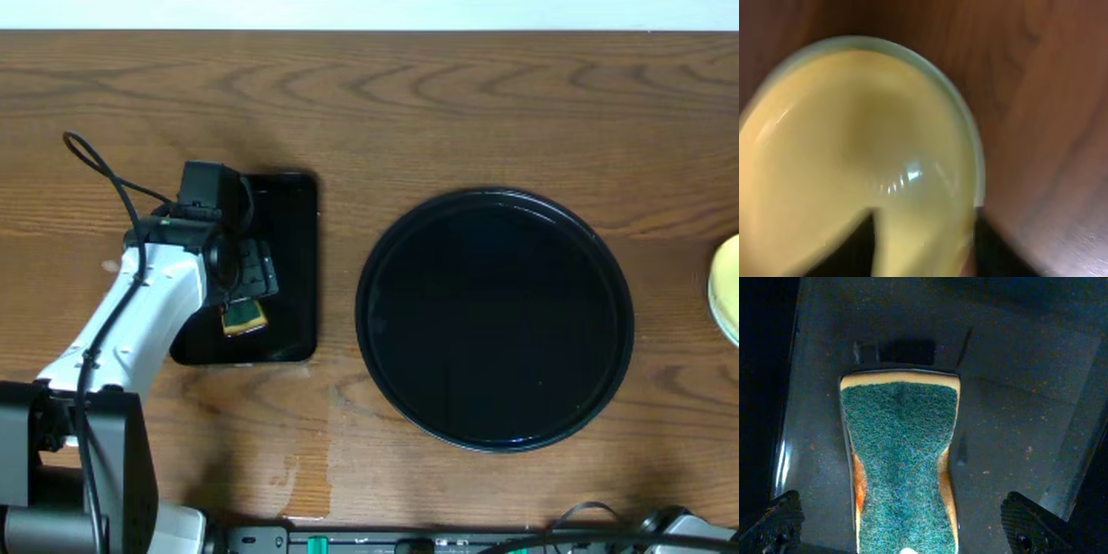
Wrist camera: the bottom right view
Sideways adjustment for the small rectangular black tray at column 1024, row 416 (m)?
0.069 meters right
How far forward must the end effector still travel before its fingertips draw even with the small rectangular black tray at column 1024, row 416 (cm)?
5.5 centimeters
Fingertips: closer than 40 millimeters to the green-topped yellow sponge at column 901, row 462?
Yep
